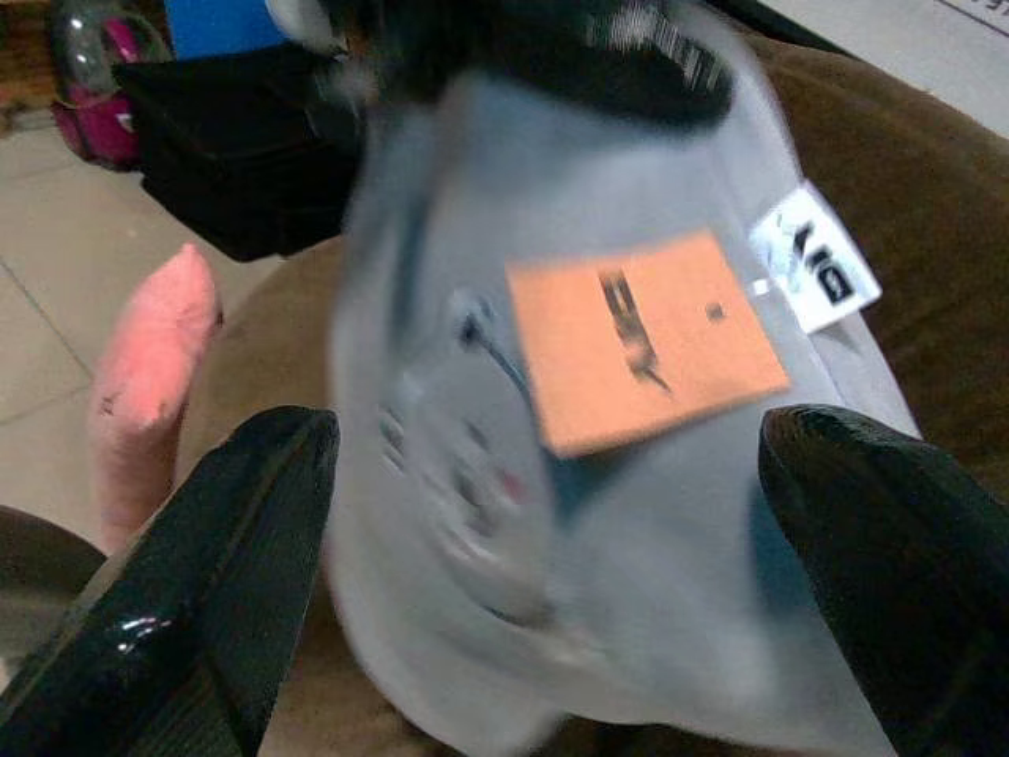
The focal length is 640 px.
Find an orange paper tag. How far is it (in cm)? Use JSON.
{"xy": [647, 339], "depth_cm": 13.4}
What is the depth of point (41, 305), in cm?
106.2
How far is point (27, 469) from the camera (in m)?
0.89
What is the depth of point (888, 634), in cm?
7.5
